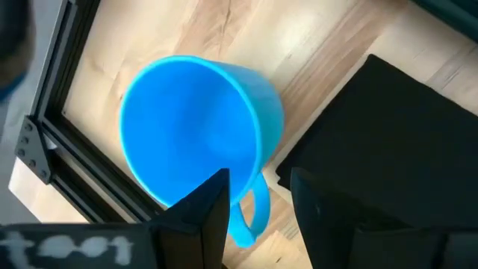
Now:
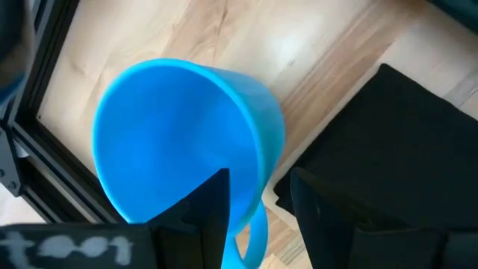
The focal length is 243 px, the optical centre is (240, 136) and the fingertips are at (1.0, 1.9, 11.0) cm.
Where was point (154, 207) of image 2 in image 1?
[175, 188]
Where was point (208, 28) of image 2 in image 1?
[213, 27]
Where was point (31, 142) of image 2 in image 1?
[59, 135]
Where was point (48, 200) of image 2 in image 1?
[76, 188]
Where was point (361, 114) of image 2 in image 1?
[352, 101]
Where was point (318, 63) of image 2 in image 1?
[313, 56]
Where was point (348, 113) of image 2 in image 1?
[340, 101]
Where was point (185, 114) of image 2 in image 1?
[195, 104]
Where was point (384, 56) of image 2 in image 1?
[371, 47]
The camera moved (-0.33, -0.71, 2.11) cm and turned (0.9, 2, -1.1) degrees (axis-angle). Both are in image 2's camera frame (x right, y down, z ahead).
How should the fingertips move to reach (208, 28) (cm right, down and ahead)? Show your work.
In image 1: (213, 27)
Lens distortion: small
Without the rotation = (213, 27) rotated by (-0.9, -2, 1.1) degrees = (207, 31)
Parallax in y = 31 - 28 = 3 px, too small to triangulate
Estimated depth: about 17.9 cm
Right of the camera = (x - centre x) * depth / focal length = (208 - 240) * 17.9 / 243 = -2.4 cm
Down from the camera = (y - centre y) * depth / focal length = (28 - 136) * 17.9 / 243 = -8.0 cm
From the fingertips = (right, down, depth) - fingertips = (-2.4, -8.0, 17.9) - (1.0, 1.9, 11.0) = (-3.4, -9.9, 6.9) cm
Is that point where the fingertips would close? no
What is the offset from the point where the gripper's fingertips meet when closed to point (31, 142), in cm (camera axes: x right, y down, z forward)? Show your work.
In image 1: (59, 135)
Lens distortion: small
Without the rotation = (59, 135) rotated by (-0.9, -2, 1.1) degrees = (45, 135)
Parallax in x = 45 - 31 = 14 px
Pixels from centre = 45 - 240 = -195 px
Depth = (focal length * move right - pixels from centre * move ahead) / parallax = (243 * (-0.33) - (-195) * 2.11) / 14 = (-80.19 - (-411.45)) / 14 = 331.26 / 14 = 23.7 cm
Right of the camera: about -20.7 cm
Down from the camera: about 0.6 cm
From the fingertips = (right, down, depth) - fingertips = (-20.7, 0.6, 23.7) - (1.0, 1.9, 11.0) = (-21.7, -1.3, 12.7) cm
Is that point where the fingertips would close? no
